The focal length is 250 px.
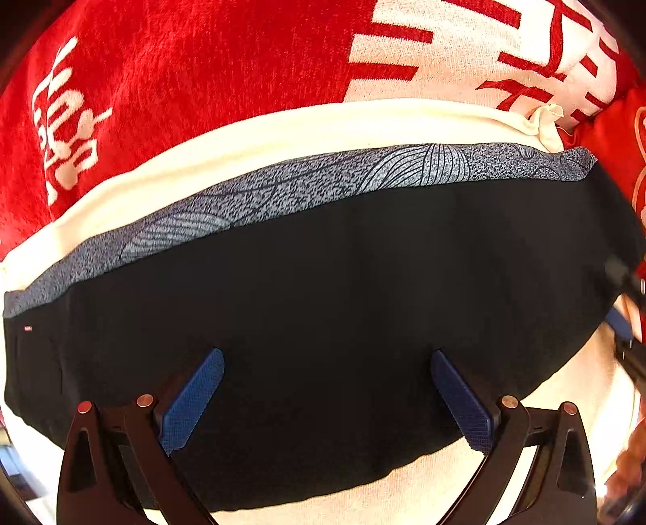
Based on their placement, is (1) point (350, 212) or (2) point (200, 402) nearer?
(2) point (200, 402)

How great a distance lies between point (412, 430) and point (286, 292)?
0.095m

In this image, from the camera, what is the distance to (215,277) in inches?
5.19

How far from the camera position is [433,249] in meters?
0.125

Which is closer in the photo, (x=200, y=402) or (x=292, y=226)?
(x=200, y=402)

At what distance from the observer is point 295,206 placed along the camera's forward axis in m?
0.138

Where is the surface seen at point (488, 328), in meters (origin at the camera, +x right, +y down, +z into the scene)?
(0.088, 0.030, 0.107)

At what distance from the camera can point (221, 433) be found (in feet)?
0.338

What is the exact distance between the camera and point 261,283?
0.420 ft

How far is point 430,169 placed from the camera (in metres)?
0.134

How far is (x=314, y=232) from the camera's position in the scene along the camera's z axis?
5.28 inches

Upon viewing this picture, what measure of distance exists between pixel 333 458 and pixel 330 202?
13.6cm

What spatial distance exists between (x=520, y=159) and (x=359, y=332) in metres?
0.176

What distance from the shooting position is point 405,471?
0.303ft

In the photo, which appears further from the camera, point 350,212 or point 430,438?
point 350,212

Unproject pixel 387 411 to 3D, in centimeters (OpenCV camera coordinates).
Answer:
(3.1, 6.6, 10.1)

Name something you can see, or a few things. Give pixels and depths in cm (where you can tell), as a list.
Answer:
- folded black fabric pants [343,291]: 12.3 cm
- grey-blue speckled strip [323,190]

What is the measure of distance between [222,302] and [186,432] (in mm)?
73
